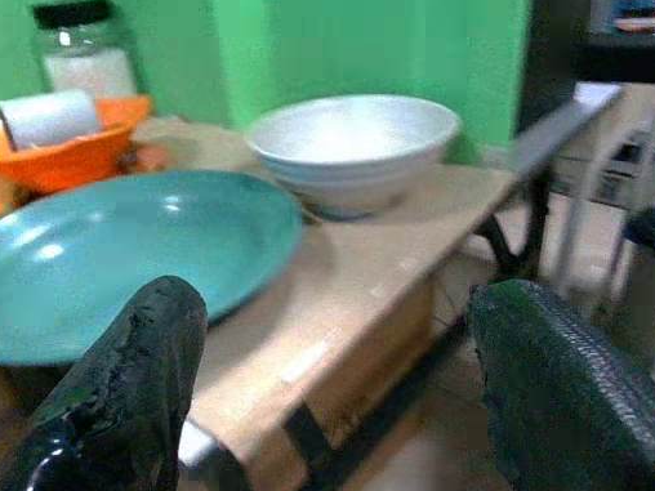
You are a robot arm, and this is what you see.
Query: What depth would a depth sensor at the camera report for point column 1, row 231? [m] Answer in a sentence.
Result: I'd estimate 0.340 m.
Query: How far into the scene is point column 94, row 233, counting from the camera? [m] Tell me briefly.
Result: Depth: 0.374 m.
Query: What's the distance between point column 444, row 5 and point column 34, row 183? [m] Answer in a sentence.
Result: It's about 0.371 m.
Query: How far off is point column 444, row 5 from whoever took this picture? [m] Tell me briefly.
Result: Around 0.400 m.
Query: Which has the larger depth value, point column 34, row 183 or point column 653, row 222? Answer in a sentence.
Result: Point column 653, row 222 is farther.
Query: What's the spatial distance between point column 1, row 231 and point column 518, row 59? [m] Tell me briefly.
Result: Looks like 0.379 m.
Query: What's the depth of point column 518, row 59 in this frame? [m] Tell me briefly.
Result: 0.382 m or so.
